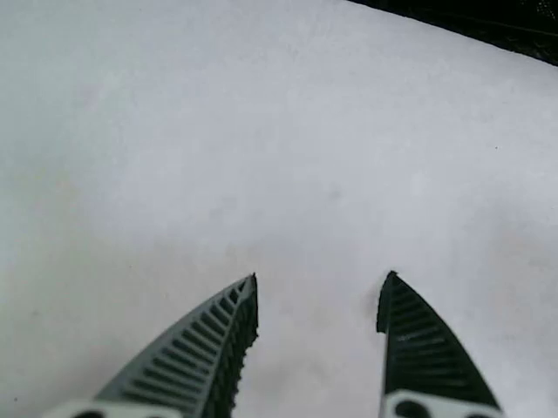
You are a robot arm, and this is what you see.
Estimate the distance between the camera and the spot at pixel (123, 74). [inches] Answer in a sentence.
The depth of the spot at pixel (123, 74) is 9.7 inches.
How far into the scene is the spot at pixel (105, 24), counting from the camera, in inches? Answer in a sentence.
From where the picture was taken, the spot at pixel (105, 24) is about 10.5 inches away.
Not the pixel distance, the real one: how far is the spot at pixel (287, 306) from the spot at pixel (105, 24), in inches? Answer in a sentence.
Going straight from the spot at pixel (287, 306) to the spot at pixel (105, 24) covers 8.8 inches.
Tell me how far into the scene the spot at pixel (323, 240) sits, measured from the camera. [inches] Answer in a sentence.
The spot at pixel (323, 240) has a depth from the camera of 8.0 inches.
